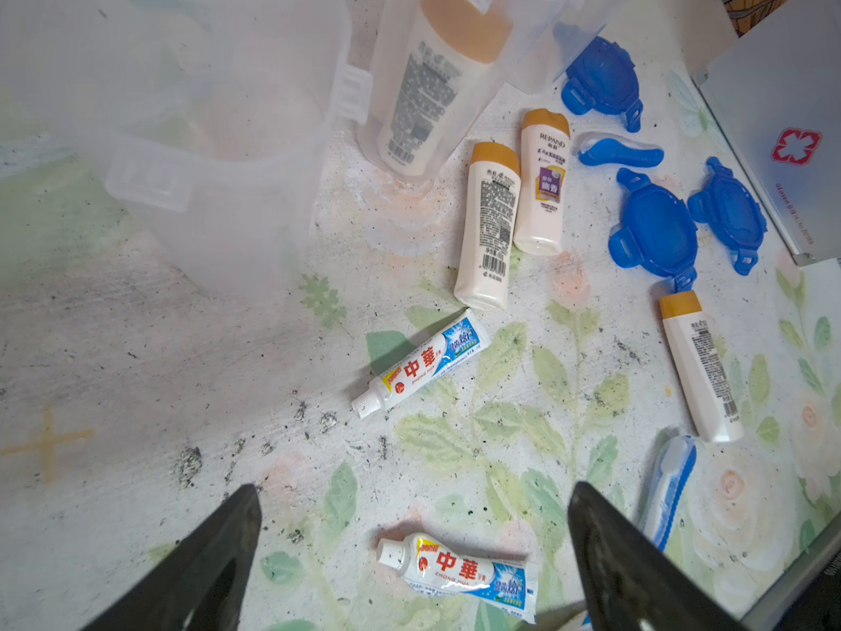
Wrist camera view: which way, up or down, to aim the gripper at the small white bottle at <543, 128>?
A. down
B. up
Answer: B
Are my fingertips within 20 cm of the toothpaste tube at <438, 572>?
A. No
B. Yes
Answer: B
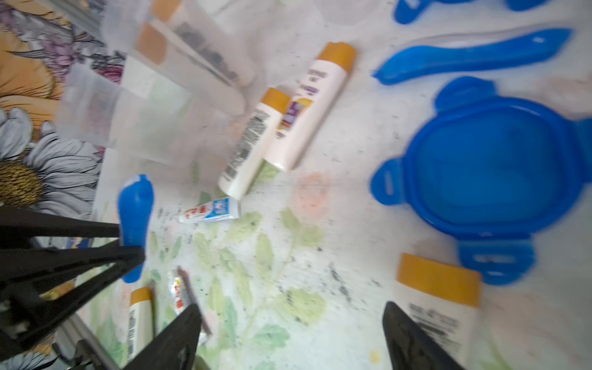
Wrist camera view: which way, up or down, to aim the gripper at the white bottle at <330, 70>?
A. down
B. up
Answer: B
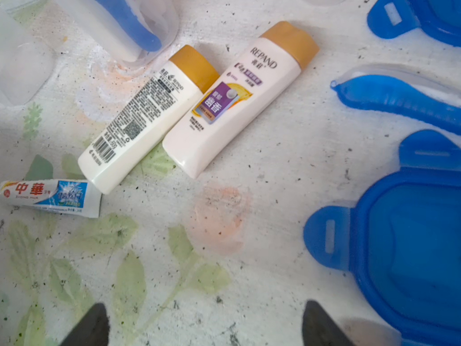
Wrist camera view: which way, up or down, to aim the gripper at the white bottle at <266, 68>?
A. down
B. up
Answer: B
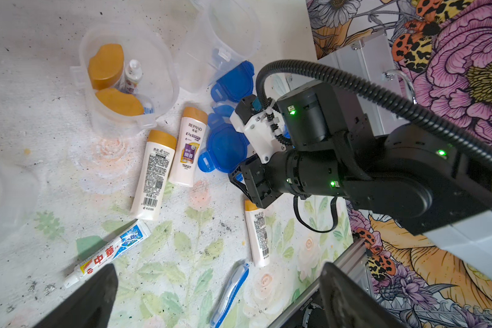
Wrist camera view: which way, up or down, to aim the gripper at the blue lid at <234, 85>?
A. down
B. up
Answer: B
